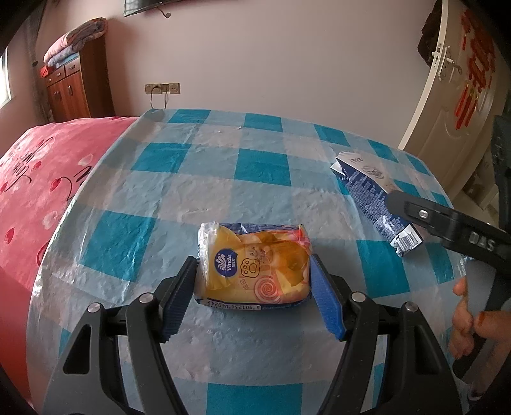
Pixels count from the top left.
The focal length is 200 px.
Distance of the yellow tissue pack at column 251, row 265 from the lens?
approx. 108 mm
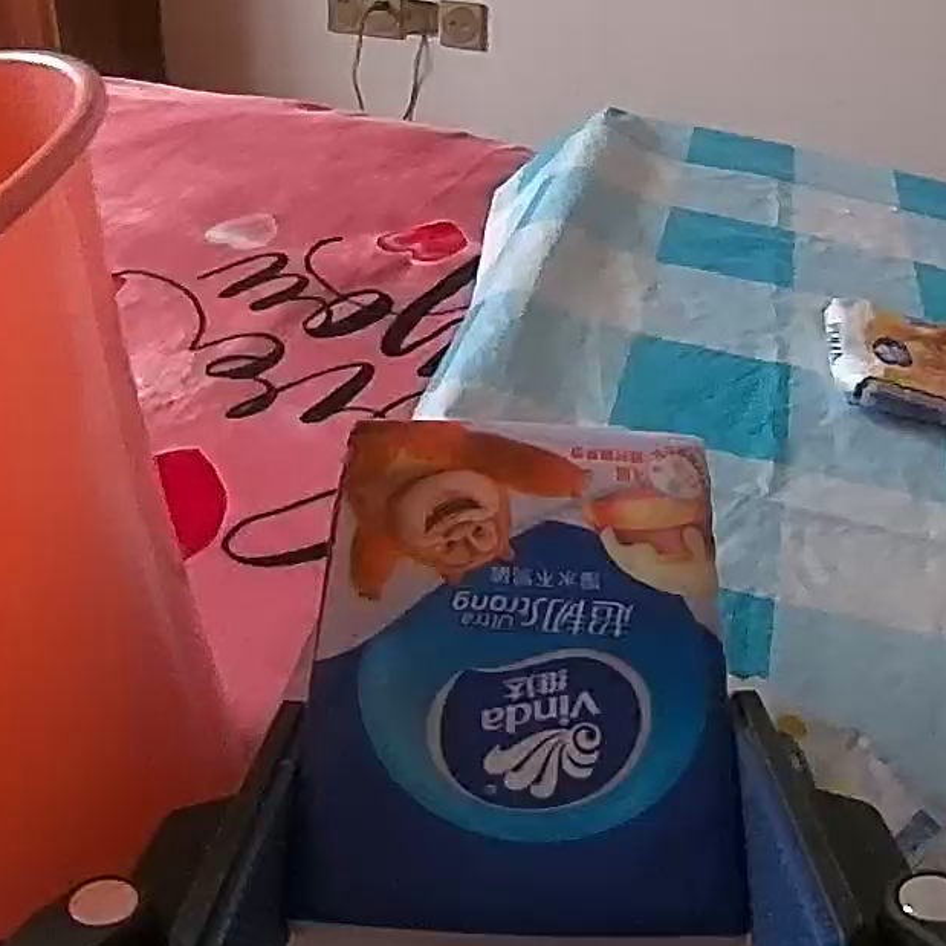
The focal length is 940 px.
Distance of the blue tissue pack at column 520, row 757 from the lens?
approx. 103 mm
